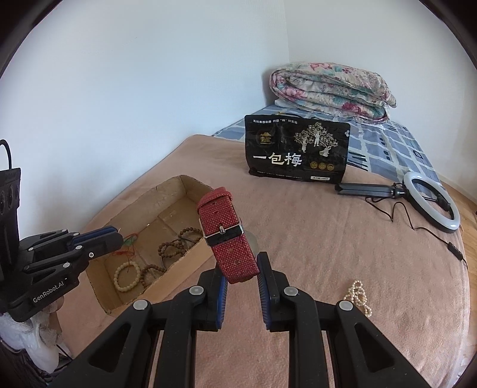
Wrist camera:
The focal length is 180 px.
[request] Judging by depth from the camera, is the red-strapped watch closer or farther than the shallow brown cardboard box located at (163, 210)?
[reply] closer
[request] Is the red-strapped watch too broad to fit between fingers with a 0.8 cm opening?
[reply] yes
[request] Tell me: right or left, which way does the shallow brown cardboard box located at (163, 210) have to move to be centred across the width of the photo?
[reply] right
